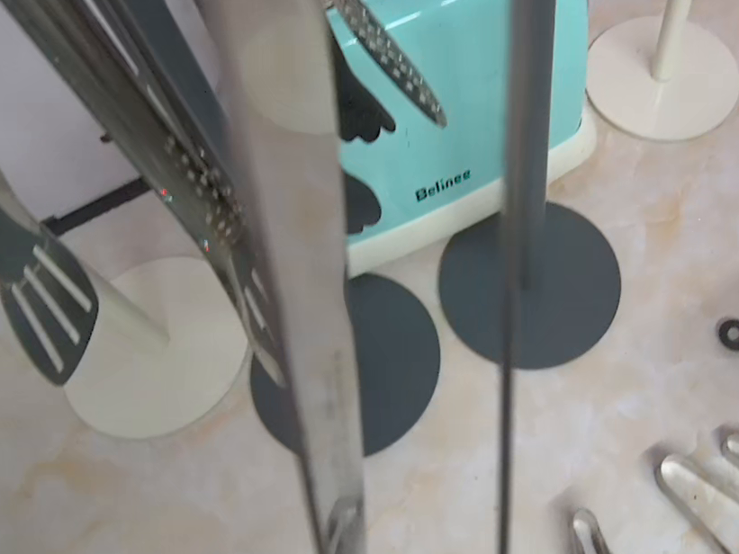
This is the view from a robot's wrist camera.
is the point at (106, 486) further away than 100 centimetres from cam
No.
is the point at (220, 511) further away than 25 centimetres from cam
Yes.
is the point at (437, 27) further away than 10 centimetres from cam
Yes.
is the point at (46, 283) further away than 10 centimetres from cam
Yes.
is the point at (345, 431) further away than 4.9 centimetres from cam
Yes.
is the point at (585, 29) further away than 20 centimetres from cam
Yes.
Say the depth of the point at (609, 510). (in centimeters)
About 36.3 centimetres.
